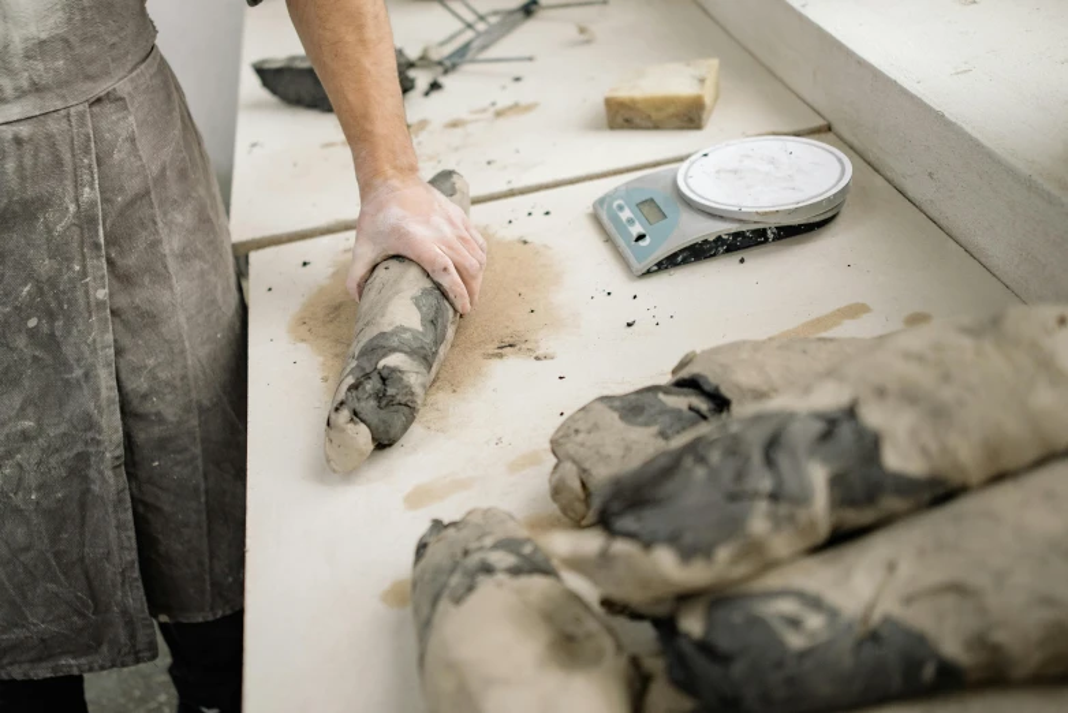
1. How long is the white round scale plate physically?
1. 3.1 cm
2. 6.7 cm
3. 14.4 cm
3.
2. From this vantage point, how far off is the rolled clay cylinder @ (678, 410)?
1. 56.0 cm
2. 97.6 cm
2.
3. please estimate depth for the white round scale plate
1. 86.1 cm
2. 121.1 cm
3. 61.2 cm
2.
4. Give the depth of the digital scale relative to the camera.
1. 645.7 cm
2. 118.7 cm
3. 208.7 cm
4. 367.1 cm
2.
